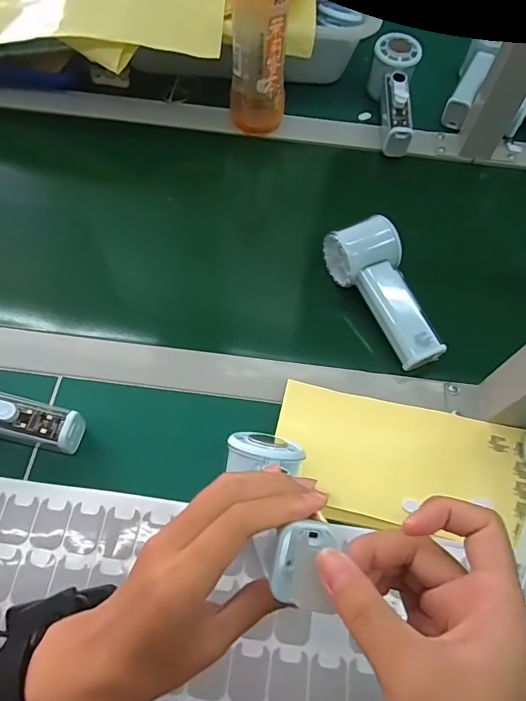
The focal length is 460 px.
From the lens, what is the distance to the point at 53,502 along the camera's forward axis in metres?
0.35

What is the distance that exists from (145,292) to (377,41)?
19.10 inches

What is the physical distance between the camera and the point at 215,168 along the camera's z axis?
2.237 ft

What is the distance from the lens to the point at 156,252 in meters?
0.75

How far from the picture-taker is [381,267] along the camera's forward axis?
0.44m

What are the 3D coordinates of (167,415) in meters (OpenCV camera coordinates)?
(-0.085, 0.058, 0.414)

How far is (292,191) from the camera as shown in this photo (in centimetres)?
69.0

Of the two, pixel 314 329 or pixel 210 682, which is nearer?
pixel 210 682

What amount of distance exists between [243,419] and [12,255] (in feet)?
1.48

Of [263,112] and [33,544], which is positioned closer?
[33,544]

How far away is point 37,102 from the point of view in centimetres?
58.0

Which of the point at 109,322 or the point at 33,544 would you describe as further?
the point at 109,322

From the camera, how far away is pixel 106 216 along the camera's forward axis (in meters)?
0.71

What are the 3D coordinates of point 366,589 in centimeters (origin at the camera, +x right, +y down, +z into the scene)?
(4.4, 10.2, 19.7)

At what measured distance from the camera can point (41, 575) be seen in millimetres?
328

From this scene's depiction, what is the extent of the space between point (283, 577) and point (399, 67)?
1.908 ft

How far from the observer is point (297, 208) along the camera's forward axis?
702 mm

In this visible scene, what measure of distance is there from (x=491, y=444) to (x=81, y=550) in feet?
1.11

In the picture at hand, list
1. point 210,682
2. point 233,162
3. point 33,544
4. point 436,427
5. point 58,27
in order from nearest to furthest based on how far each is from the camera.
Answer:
point 210,682, point 33,544, point 436,427, point 58,27, point 233,162

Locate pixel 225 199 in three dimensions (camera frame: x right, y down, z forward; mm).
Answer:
(-57, -230, 708)

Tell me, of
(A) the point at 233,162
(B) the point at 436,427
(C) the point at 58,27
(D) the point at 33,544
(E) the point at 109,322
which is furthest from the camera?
(E) the point at 109,322

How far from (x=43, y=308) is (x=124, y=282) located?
129 mm

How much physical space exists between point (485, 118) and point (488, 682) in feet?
1.77
